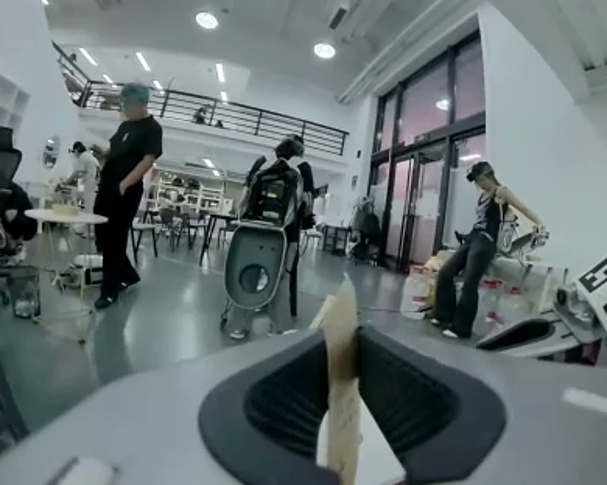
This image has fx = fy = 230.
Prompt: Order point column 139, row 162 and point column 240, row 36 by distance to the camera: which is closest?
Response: Point column 139, row 162.

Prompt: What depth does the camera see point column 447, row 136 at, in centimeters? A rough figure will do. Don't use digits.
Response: Three hundred thirteen centimetres.

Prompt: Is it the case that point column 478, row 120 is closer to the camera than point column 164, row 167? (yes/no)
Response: Yes.

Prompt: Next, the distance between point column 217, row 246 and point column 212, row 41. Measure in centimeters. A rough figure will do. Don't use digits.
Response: Five hundred fifteen centimetres.

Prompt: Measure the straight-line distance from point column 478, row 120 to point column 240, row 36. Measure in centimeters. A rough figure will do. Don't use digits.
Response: Five hundred seventy-two centimetres.

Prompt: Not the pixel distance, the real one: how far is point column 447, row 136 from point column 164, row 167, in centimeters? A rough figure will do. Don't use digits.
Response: Six hundred sixty-three centimetres.

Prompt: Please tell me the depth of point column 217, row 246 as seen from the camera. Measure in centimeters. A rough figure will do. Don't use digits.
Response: Four hundred sixty-seven centimetres.

